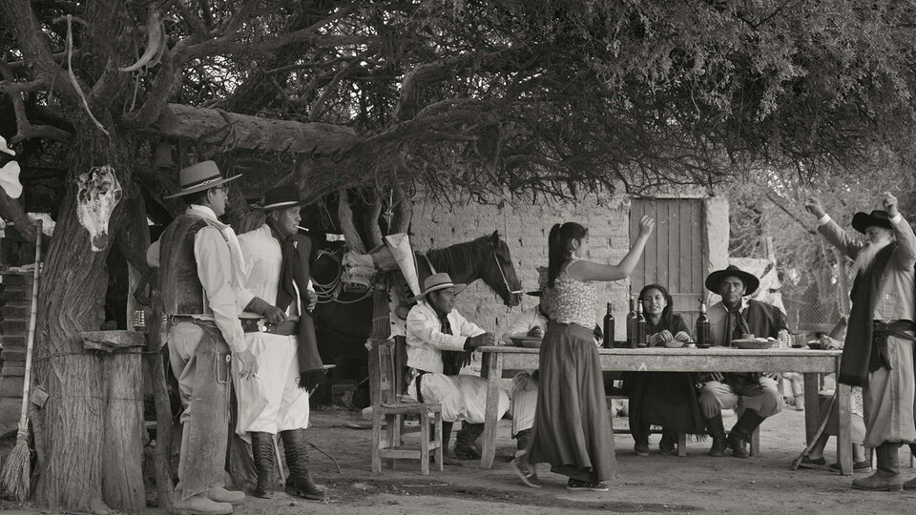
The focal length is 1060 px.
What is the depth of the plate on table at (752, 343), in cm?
833.6
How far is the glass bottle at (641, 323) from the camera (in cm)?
851.6
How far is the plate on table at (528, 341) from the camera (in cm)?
830.5
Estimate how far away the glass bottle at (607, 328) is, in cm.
829.7
